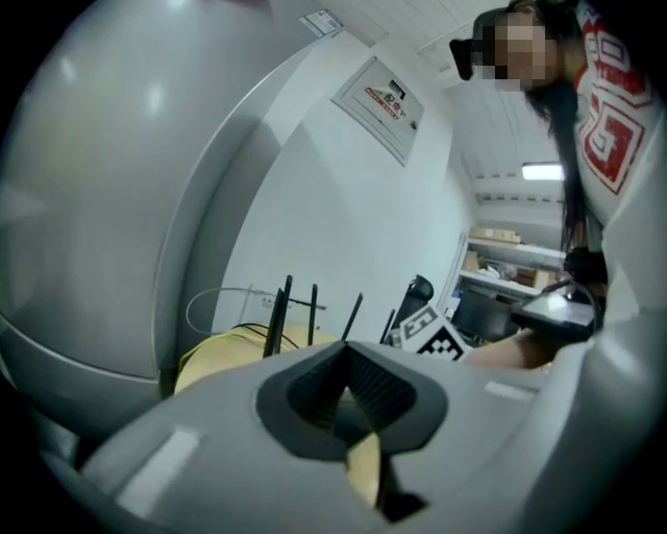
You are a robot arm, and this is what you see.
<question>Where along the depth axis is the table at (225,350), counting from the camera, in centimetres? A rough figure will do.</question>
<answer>27</answer>
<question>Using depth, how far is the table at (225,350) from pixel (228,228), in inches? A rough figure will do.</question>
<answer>18</answer>
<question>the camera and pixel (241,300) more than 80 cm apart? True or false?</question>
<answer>false</answer>
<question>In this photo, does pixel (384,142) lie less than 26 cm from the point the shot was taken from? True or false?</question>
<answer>false</answer>
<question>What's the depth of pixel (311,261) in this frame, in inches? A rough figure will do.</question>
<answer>22</answer>
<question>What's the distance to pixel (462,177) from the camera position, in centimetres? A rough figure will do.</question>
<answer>137</answer>
